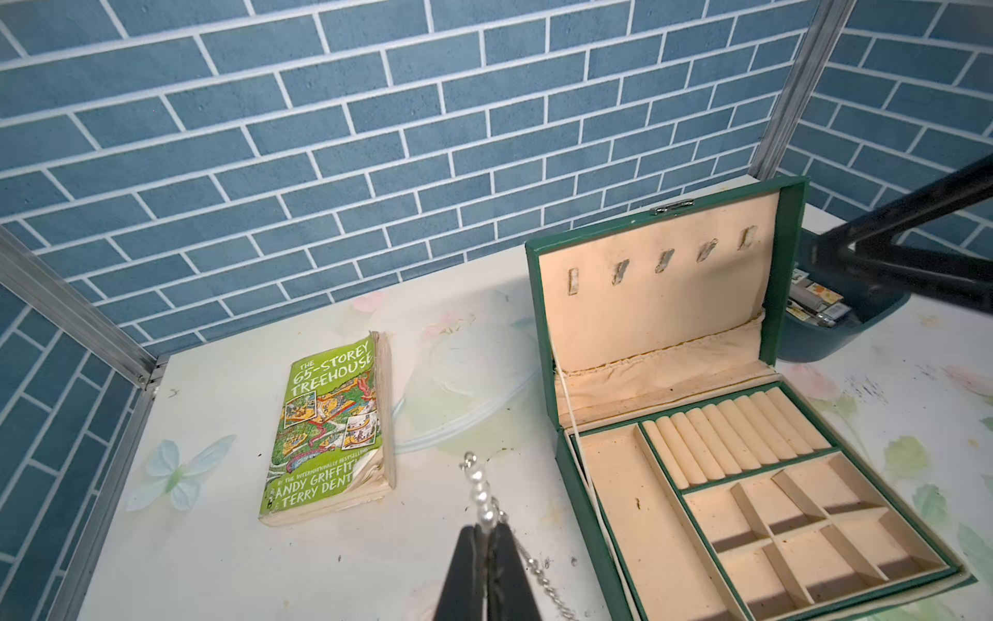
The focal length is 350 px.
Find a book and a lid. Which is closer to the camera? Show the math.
Book: at (332, 469), depth ~ 35.7 cm
Lid: at (660, 290), depth ~ 31.1 cm
Comparison: 31.1 < 35.7
Closer to the camera: lid
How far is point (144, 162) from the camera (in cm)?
41.5
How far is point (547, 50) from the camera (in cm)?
47.8
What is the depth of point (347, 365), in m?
0.448
